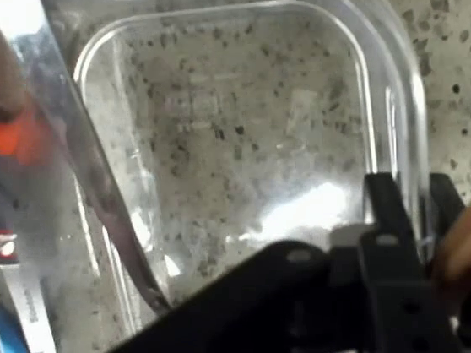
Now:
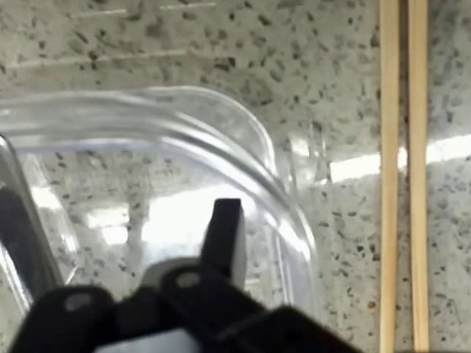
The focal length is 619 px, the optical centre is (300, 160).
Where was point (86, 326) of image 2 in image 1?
on the gripper
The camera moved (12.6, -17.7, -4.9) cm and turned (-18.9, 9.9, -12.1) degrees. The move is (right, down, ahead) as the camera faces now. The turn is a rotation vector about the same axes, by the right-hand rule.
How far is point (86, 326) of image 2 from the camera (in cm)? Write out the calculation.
Match in image 1: it moves with the camera, so can't triangulate
Depth by eye ≈ 10.1 cm
